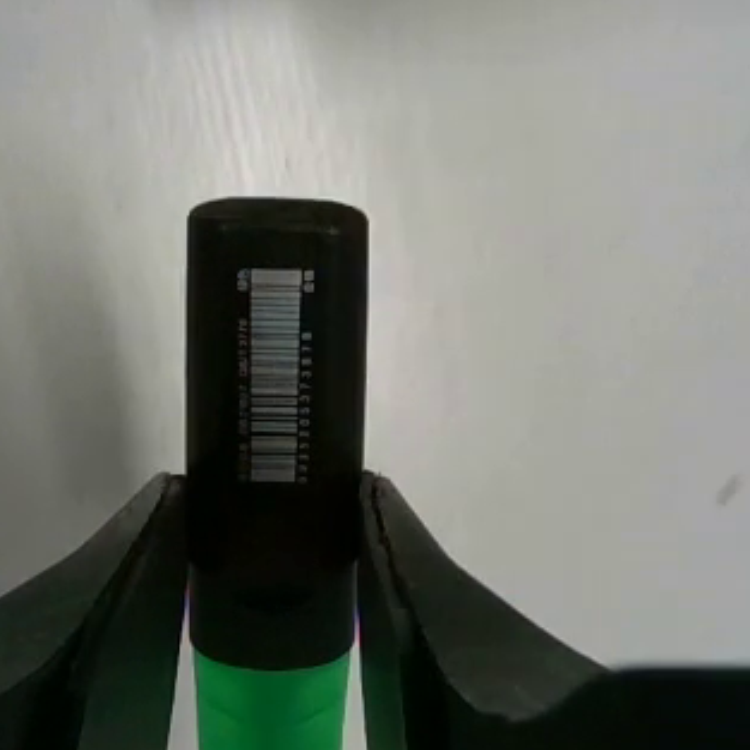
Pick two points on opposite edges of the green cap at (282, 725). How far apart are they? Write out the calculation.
Physical span ≈ 2.5 cm
Endpoints: (196, 724), (340, 726)
Span in the image = √((340 - 196)² + (726 - 724)²) = 144 px
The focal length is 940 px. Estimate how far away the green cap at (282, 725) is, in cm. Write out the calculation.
Distance from the camera = focal length × physical span / span in the image = 940 × 2.5 / 144 = 16.3 cm
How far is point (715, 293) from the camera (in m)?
0.342
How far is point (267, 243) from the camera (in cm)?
12.0
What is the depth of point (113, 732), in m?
0.101
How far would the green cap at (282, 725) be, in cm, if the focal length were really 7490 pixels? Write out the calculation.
Distance from the camera = focal length × physical span / span in the image = 7490 × 2.5 / 144 = 130.0 cm
